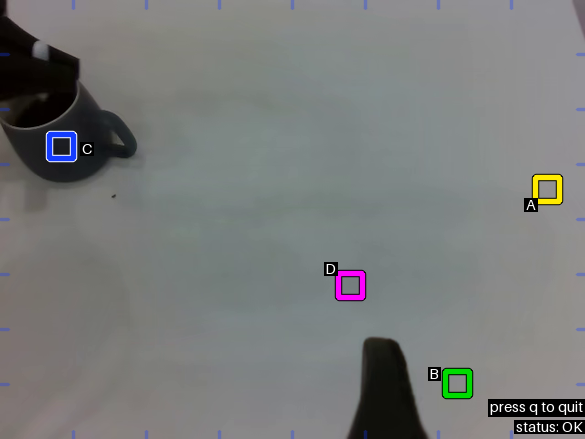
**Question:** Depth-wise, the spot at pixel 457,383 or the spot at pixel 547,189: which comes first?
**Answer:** the spot at pixel 457,383

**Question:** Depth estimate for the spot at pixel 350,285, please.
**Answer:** 20.5 in

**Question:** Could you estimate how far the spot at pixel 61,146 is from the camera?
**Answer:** 21.5 in

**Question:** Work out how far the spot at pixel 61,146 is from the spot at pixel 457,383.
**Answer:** 16.8 in

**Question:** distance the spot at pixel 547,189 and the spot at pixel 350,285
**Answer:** 9.0 in

